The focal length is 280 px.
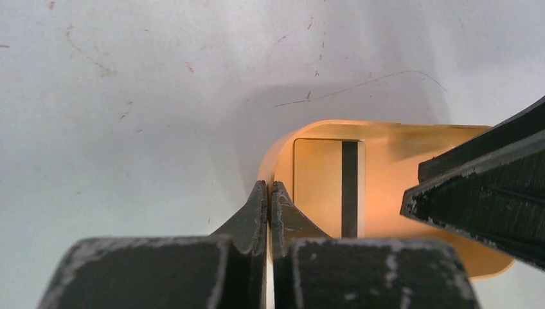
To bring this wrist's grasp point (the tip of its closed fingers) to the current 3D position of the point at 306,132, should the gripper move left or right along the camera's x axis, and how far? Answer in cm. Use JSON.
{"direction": "right", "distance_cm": 2.3}

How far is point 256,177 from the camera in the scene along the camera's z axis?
19.1cm

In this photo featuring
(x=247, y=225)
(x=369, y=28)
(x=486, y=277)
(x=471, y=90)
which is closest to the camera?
(x=247, y=225)

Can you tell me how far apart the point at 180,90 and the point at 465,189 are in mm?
170

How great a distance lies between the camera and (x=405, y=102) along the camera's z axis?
235mm

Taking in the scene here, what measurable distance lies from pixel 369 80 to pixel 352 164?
0.08 m

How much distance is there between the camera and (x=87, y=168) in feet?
0.54

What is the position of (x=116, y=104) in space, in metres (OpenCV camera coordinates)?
(-0.099, -0.032, 0.173)

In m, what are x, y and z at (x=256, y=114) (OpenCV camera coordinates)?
(-0.012, -0.029, 0.198)

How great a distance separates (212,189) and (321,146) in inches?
3.11

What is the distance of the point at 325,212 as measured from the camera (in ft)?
0.63

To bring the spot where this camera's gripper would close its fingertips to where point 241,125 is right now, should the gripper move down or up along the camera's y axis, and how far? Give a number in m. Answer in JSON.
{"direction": "up", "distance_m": 0.039}

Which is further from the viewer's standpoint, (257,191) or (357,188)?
(357,188)

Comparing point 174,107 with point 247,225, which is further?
point 174,107

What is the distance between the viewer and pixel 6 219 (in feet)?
0.49

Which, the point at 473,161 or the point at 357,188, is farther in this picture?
the point at 357,188

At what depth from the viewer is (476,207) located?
0.11 metres

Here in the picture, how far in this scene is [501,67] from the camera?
10.81 inches

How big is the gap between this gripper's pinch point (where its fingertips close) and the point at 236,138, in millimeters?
56

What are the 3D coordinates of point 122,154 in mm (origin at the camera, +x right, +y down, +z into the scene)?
(-94, 0, 170)

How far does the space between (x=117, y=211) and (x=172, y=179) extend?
3.6 centimetres

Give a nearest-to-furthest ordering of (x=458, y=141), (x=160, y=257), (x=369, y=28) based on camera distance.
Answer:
(x=160, y=257) → (x=458, y=141) → (x=369, y=28)

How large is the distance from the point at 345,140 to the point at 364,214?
5.6 centimetres

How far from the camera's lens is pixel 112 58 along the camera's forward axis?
0.579 feet

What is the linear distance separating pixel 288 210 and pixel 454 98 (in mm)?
231

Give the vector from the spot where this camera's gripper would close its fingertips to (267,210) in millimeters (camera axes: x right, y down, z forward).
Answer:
(-1, 5, -37)

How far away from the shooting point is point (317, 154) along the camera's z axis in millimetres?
190
